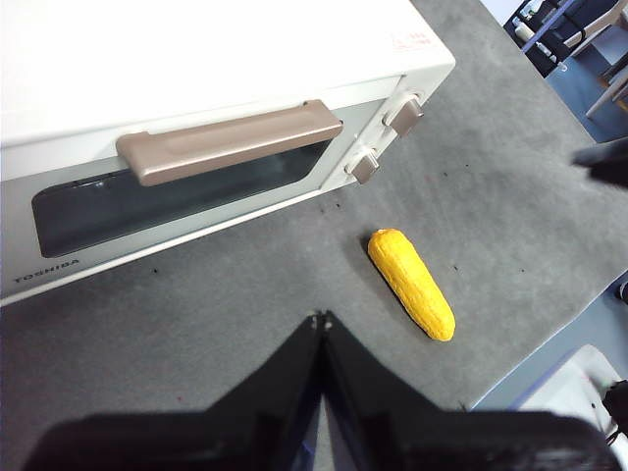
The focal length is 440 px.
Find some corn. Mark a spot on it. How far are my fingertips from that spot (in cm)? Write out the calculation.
Where the fingertips would meet: at (325, 343), depth ≈ 12.3 cm
Corn: at (393, 254), depth ≈ 47.1 cm
Ahead = object depth - fingertip depth = 47.1 - 12.3 = 34.8 cm
Right of the fingertips ≈ 7.6 cm
Down from the fingertips ≈ -1.0 cm
Distance = √(ahead² + right² + down²) = √(34.8² + 7.6² + (-1.0)²) = 35.6 cm
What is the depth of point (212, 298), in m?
0.405
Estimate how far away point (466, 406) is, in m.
0.461
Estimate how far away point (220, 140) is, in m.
0.246
